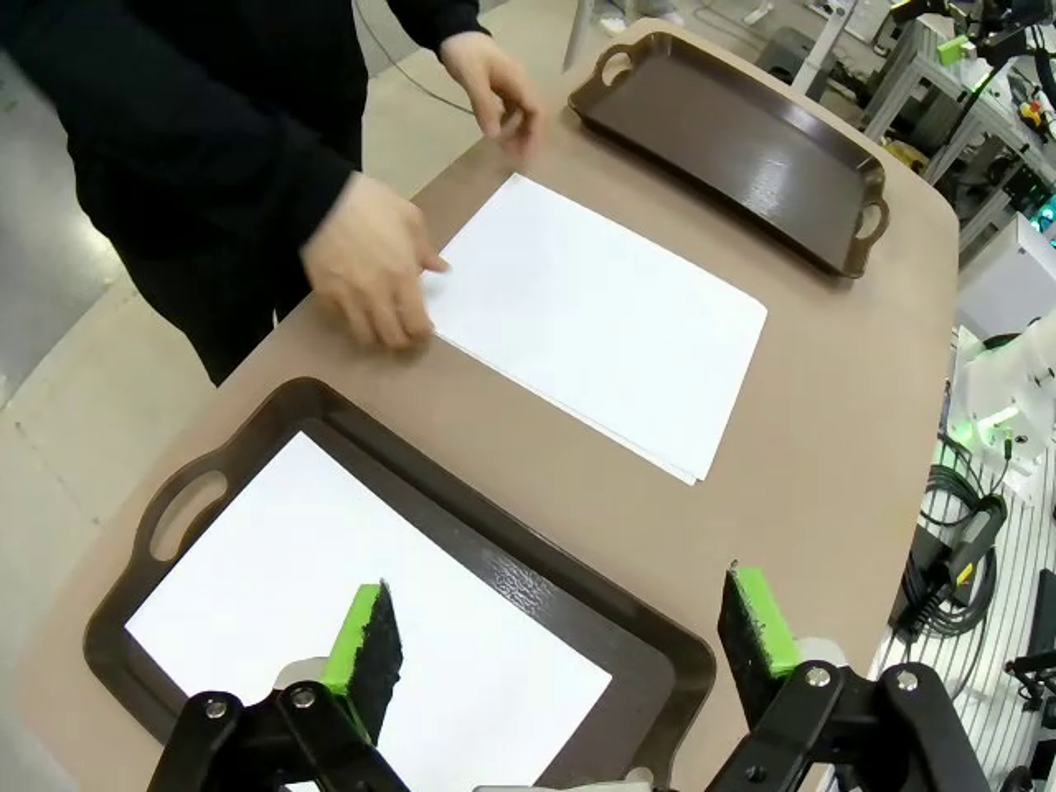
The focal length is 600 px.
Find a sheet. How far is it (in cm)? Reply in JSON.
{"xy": [614, 329], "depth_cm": 52.7}
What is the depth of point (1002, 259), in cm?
154.1
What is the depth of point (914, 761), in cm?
6.7
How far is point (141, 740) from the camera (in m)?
0.32
